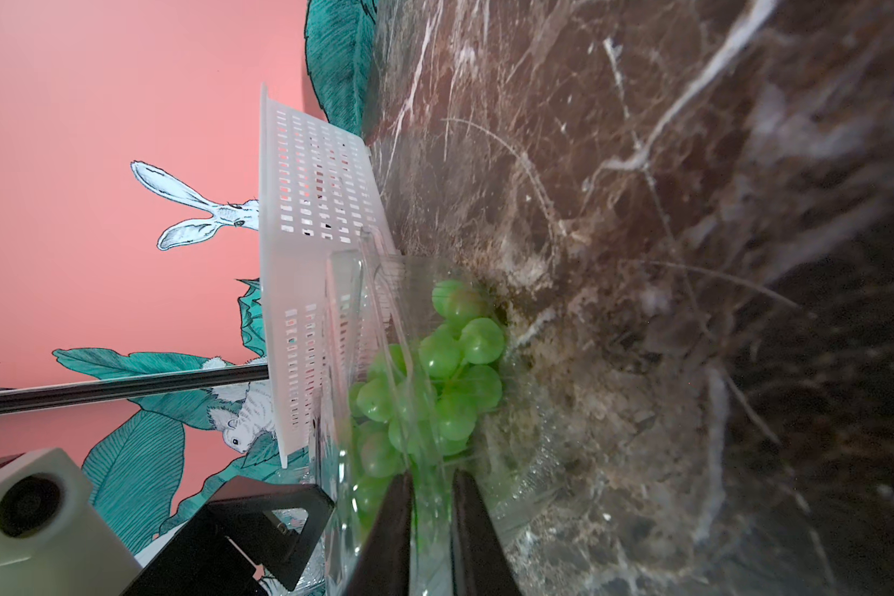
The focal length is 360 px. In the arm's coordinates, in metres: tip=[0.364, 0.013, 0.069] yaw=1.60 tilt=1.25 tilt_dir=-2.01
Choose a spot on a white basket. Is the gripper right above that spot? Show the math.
White basket: at (318, 189)
Where the gripper would land: (603, 452)
Error right in the picture: about -0.231 m
Error up in the picture: about 0.119 m
Picture right, in the arm's axes = (cos(yaw), sin(yaw)) = (cos(1.60), sin(1.60)) = (-0.029, 1.000)
Picture up, in the arm's axes = (-sin(yaw), cos(yaw)) = (-1.000, -0.029)
Move = error right * picture right + error up * picture up = -0.231 * (-0.029, 1.000) + 0.119 * (-1.000, -0.029) = (-0.112, -0.234) m
Target = tip + move = (0.364, 0.013) + (-0.112, -0.234) = (0.252, -0.221) m
Distance to move = sqrt((-0.112)^2 + (-0.234)^2) = 0.259 m
Lined up (within 0.02 m)? 0.259 >= 0.02, so no
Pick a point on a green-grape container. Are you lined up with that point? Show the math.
Green-grape container: at (513, 486)
Where the gripper would land: (603, 452)
Error right in the picture: about -0.051 m
Error up in the picture: about -0.037 m
Picture right, in the arm's axes = (cos(yaw), sin(yaw)) = (cos(1.60), sin(1.60)) = (-0.029, 1.000)
Picture up, in the arm's axes = (-sin(yaw), cos(yaw)) = (-1.000, -0.029)
Move = error right * picture right + error up * picture up = -0.051 * (-0.029, 1.000) + (-0.037) * (-1.000, -0.029) = (0.038, -0.050) m
Target = tip + move = (0.364, 0.013) + (0.038, -0.050) = (0.402, -0.037) m
Distance to move = sqrt(0.038^2 + (-0.050)^2) = 0.063 m
Lined up (within 0.02 m)? 0.063 >= 0.02, so no
